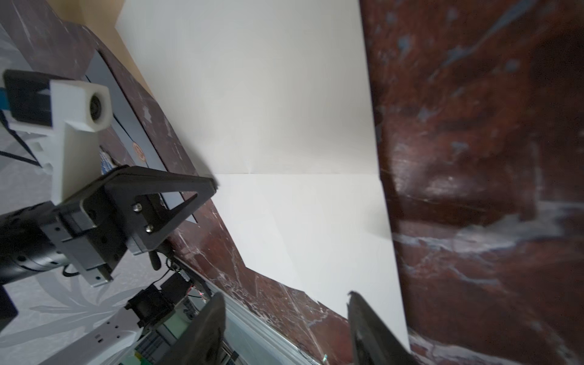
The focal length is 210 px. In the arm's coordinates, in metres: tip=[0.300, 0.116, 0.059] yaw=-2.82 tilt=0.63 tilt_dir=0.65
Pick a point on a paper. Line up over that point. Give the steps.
Paper: at (254, 70)
Spot straight below the gripper: (336, 222)
Gap right in the picture ~ -0.060 m
Gap up in the picture ~ 0.076 m
Picture right, in the arm's axes = (cos(yaw), sin(yaw)) = (cos(-2.82), sin(-2.82)) = (-0.949, -0.316)
Picture up, in the arm's axes = (-sin(yaw), cos(yaw)) = (0.316, -0.949)
Move = gap right * picture right + gap up * picture up = -0.060 * (-0.949, -0.316) + 0.076 * (0.316, -0.949) = (0.081, -0.053) m
Target = tip + move = (0.300, 0.116) + (0.081, -0.053) = (0.381, 0.063) m
Distance to move = sqrt(0.081**2 + (-0.053)**2) = 0.097 m
Lined up to begin with (within 0.02 m)? 0.097 >= 0.02, so no
